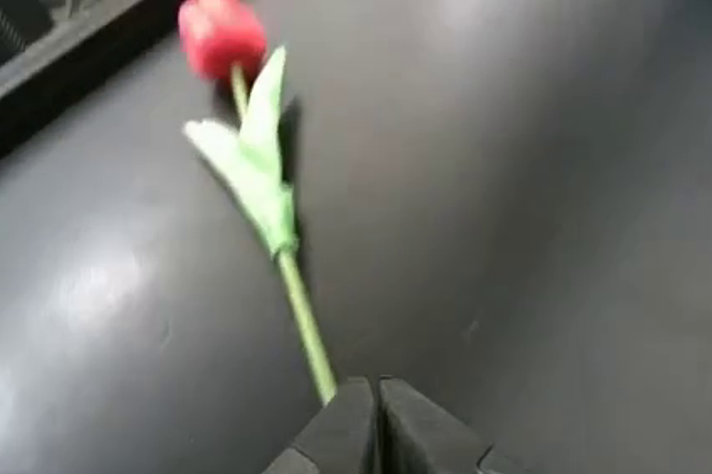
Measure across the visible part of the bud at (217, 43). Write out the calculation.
Physical size ~ 3.9 cm
Edge pixels: (180, 43), (266, 43)
Size in pixels = 266 - 180 = 86 px
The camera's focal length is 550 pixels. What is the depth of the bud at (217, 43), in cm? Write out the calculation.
Depth = focal length * physical size / size in pixels = 550 * 3.9 / 86 = 24.9 cm
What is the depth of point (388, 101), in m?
0.223
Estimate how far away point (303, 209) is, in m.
0.199
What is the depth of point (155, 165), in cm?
23.1
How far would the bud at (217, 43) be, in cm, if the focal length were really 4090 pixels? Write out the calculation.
Depth = focal length * physical size / size in pixels = 4090 * 3.9 / 86 = 185.5 cm
